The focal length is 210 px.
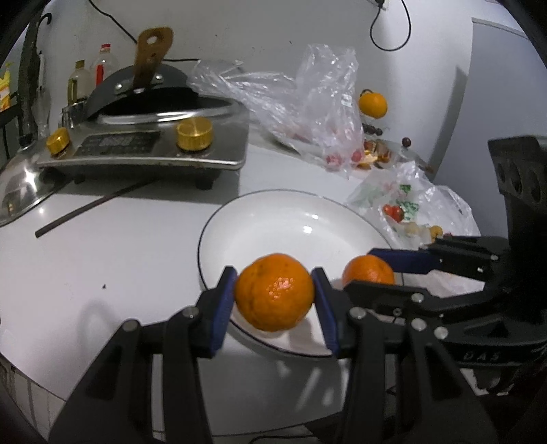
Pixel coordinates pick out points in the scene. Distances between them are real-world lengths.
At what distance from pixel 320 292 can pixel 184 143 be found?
0.176 meters

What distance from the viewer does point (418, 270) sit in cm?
12.5

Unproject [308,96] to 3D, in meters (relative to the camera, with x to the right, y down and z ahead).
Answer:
(0.065, -0.217, 0.315)

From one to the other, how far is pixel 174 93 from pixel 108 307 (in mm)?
346

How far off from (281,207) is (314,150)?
0.228 meters

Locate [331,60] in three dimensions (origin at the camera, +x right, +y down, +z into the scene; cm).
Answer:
(11.4, -30.8, 30.4)

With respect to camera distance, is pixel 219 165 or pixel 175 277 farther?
pixel 219 165

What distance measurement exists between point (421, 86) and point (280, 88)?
2.299 ft

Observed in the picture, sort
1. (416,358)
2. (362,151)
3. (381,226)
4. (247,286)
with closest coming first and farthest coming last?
1. (416,358)
2. (247,286)
3. (381,226)
4. (362,151)

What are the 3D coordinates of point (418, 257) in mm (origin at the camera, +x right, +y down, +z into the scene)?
(107, 27, 124)

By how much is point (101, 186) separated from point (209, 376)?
11.00 inches

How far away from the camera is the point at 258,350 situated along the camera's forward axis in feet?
0.395

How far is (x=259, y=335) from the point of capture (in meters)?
0.107

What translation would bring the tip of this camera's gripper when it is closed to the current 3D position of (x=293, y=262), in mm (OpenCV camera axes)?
(11, -13, -22)

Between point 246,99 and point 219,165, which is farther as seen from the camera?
point 246,99

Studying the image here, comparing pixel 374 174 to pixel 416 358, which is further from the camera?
pixel 374 174

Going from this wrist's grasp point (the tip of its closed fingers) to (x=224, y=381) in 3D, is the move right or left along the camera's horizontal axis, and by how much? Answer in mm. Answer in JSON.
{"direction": "left", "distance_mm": 29}

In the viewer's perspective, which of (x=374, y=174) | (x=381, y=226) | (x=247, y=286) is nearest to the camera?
(x=247, y=286)

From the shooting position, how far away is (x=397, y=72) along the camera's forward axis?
0.539m

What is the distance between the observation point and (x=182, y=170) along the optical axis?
0.208 m

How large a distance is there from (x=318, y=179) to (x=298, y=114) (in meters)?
0.140

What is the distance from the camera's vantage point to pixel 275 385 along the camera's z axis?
0.334ft

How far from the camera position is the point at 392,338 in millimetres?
63

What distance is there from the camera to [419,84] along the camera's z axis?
0.568 m

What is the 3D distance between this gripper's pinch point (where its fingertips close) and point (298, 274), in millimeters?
32

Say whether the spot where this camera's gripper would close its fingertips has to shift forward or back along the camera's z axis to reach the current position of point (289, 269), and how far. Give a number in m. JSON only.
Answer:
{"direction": "back", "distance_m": 0.027}

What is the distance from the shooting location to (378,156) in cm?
48.1
